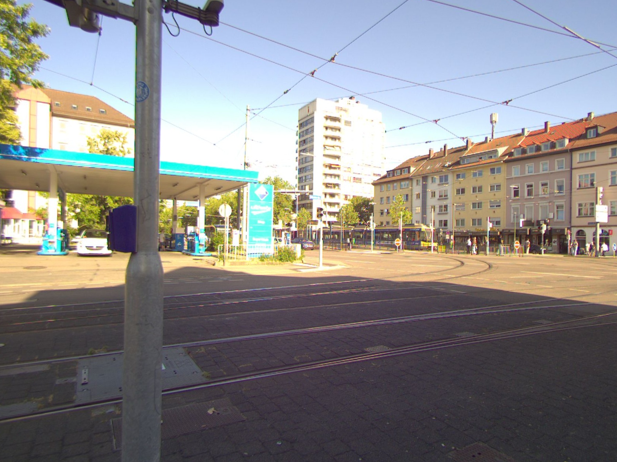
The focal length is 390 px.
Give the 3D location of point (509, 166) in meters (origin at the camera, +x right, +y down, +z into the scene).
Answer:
(32.57, -10.08, 62.46)

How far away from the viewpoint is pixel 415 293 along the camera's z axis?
917 centimetres

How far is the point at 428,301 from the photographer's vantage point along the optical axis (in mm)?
7900

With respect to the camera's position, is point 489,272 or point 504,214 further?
point 504,214

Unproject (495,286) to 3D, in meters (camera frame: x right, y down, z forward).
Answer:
(5.24, 1.50, 10.74)

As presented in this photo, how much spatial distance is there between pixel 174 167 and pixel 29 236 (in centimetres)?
2976

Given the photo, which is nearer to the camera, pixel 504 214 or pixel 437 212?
pixel 504 214

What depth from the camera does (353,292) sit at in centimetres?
920

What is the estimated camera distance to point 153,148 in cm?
177

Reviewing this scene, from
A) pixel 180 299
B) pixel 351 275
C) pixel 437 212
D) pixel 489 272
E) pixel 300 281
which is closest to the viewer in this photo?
pixel 180 299

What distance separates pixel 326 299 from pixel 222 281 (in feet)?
14.1

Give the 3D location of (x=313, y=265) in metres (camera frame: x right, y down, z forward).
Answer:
(0.21, 1.57, 18.08)

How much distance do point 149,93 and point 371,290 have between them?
8485 mm

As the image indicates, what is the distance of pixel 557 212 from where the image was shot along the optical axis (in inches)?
2215

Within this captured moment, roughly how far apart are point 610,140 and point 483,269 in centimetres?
4823

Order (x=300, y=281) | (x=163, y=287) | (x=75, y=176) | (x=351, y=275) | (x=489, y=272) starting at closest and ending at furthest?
1. (x=163, y=287)
2. (x=300, y=281)
3. (x=351, y=275)
4. (x=489, y=272)
5. (x=75, y=176)

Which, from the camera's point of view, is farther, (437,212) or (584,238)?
(437,212)

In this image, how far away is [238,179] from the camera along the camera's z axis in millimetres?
24761

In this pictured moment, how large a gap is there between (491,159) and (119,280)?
64904 mm

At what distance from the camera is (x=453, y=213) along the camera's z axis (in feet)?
235

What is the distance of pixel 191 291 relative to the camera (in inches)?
359

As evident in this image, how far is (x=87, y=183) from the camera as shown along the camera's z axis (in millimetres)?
28509

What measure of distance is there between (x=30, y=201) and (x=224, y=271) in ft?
151
